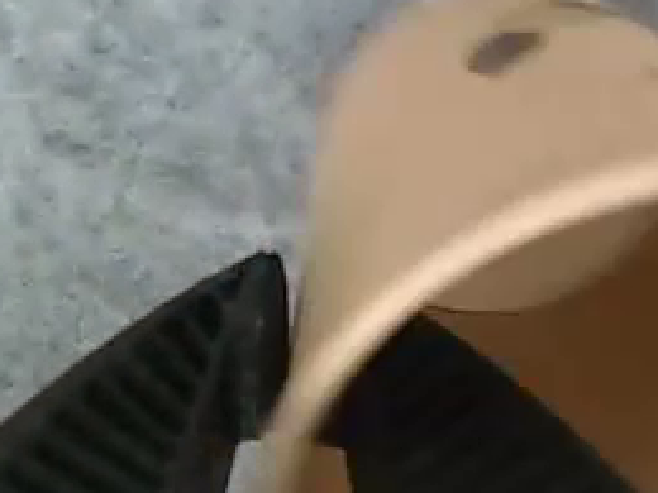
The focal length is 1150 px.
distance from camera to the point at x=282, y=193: 0.18 metres
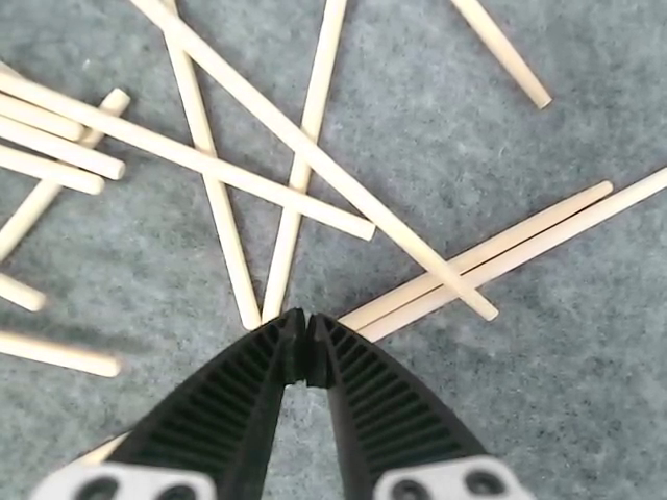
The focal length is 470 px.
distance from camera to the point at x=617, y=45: 0.16 metres
